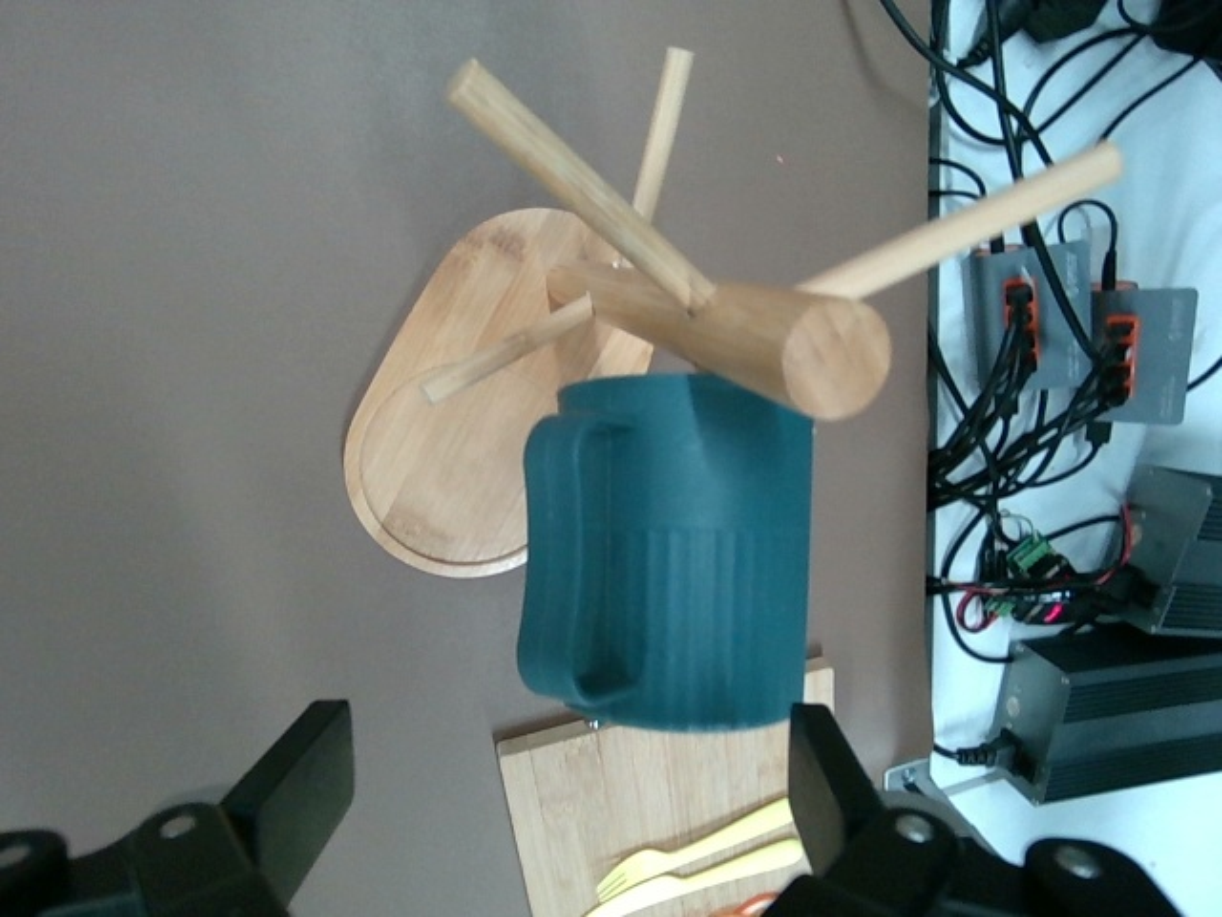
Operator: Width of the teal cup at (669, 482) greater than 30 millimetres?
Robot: yep
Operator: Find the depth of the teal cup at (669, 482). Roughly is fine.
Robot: 20 centimetres
